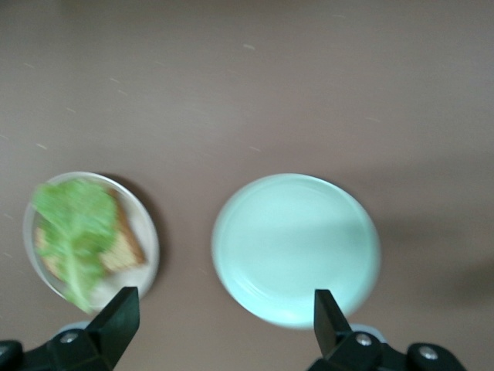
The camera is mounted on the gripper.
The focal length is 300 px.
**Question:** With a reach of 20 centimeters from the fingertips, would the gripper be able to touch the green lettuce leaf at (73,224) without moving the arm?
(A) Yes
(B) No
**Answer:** (B)

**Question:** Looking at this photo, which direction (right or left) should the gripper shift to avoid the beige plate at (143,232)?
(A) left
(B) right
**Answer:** (B)

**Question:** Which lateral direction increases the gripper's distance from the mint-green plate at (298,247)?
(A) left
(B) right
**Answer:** (A)

